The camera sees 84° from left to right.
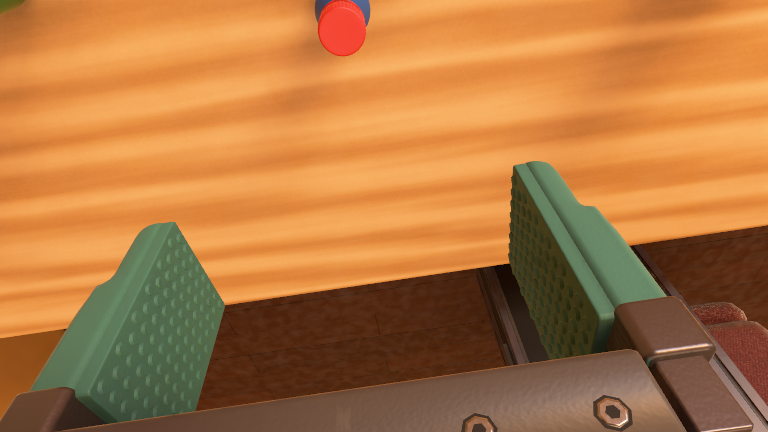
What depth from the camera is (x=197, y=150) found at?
0.36 metres

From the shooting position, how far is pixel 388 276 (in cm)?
47.1

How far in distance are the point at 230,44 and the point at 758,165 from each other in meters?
0.48

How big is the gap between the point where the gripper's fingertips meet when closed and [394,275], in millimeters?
345

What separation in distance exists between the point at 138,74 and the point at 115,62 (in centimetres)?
1.6

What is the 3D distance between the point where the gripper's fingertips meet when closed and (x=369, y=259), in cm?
32.4

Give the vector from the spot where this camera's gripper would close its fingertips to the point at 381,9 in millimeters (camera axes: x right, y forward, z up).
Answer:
(7, 170, 153)

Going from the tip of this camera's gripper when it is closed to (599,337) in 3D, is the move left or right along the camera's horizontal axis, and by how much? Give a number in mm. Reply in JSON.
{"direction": "right", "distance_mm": 49}

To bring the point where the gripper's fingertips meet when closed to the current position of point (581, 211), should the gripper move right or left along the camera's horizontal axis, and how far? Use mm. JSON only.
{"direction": "right", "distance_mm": 54}

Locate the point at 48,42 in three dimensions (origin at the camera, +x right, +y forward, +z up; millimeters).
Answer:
(-235, 300, 121)

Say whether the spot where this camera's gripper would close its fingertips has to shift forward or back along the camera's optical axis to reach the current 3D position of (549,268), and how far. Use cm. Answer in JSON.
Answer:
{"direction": "back", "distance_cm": 3.1}

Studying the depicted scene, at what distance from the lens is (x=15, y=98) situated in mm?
323

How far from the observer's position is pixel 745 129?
1.257ft

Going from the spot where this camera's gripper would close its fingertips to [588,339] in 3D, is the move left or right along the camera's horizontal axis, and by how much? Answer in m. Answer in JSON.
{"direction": "right", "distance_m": 0.049}

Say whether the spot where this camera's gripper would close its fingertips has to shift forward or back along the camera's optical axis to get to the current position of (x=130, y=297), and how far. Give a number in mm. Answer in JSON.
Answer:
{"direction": "back", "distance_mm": 32}

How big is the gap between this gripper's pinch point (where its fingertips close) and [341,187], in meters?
0.27

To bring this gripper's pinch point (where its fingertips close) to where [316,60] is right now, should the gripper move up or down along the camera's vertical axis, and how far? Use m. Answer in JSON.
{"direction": "up", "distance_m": 0.124}

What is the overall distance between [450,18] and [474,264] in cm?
25.7

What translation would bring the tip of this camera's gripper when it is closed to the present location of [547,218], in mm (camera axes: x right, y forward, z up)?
(47, -33, 7)

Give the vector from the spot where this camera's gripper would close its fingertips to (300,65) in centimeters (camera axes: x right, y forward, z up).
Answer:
(-5.3, 19.1, 12.1)
